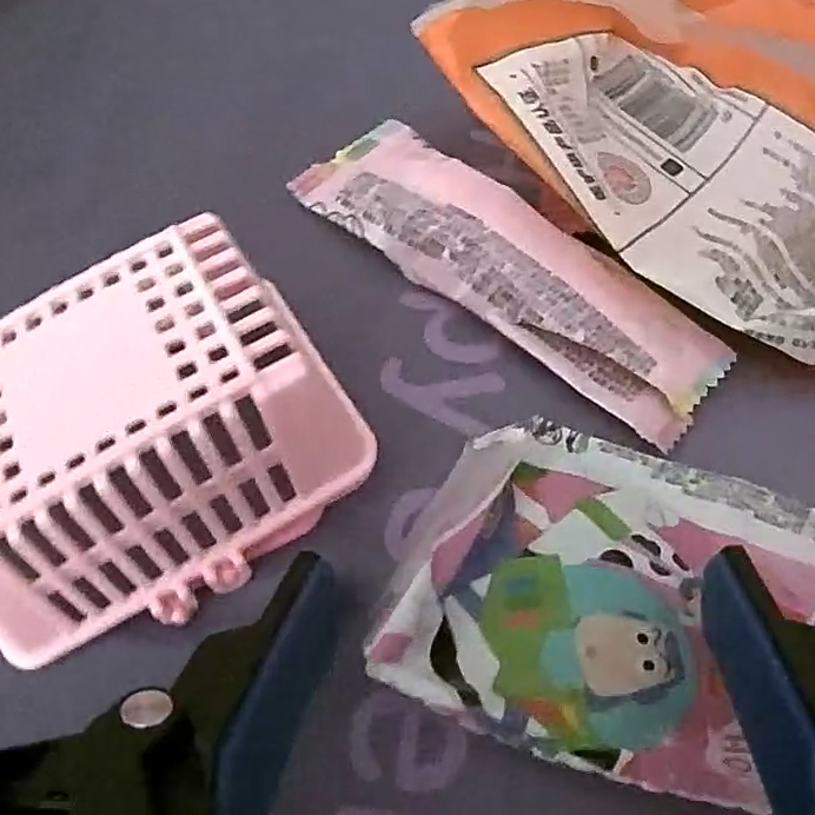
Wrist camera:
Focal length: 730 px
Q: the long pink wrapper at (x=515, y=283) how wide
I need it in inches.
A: 1.1 inches
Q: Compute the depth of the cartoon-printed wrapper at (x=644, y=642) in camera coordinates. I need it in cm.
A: 11.9 centimetres
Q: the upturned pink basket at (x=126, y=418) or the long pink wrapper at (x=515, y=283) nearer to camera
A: the upturned pink basket
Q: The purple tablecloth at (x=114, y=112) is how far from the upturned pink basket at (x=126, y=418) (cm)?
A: 15.8 centimetres
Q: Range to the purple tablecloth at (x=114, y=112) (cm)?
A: 20.2 centimetres
